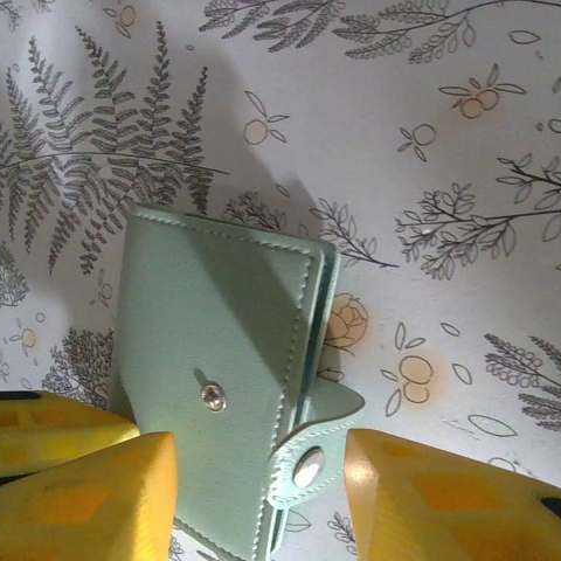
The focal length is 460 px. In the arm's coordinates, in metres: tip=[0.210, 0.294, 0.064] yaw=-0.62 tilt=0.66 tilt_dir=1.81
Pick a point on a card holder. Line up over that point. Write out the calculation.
Card holder: at (224, 304)
Going straight down, the gripper lands at: (317, 414)
Gap right in the image ≈ -0.028 m
Gap up in the image ≈ 0.028 m
Image right, in the arm's axes = (cos(yaw), sin(yaw)) = (cos(-0.62), sin(-0.62)) = (0.814, -0.581)
Image up, in the arm's axes = (-sin(yaw), cos(yaw)) = (0.581, 0.814)
Move = gap right · image right + gap up · image up = -0.028 · (0.814, -0.581) + 0.028 · (0.581, 0.814) = (-0.007, 0.039) m
New position = tip + move = (0.210, 0.294) + (-0.007, 0.039) = (0.203, 0.333) m
Distance to move = √((-0.007)² + 0.039²) = 0.040 m
Lined up already (within 0.02 m)? 0.040 ≥ 0.02, so no
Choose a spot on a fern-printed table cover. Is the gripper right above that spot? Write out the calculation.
Fern-printed table cover: at (437, 137)
Going straight down, the gripper lands at: (317, 414)
Gap right in the image ≈ 0.027 m
Gap up in the image ≈ 0.072 m
Image right, in the arm's axes = (cos(yaw), sin(yaw)) = (cos(-0.62), sin(-0.62)) = (0.814, -0.581)
Image up, in the arm's axes = (-sin(yaw), cos(yaw)) = (0.581, 0.814)
Move = gap right · image right + gap up · image up = 0.027 · (0.814, -0.581) + 0.072 · (0.581, 0.814) = (0.064, 0.043) m
New position = tip + move = (0.210, 0.294) + (0.064, 0.043) = (0.274, 0.337) m
Distance to move = √(0.064² + 0.043²) = 0.077 m
Lined up (within 0.02 m)? 0.077 ≥ 0.02, so no
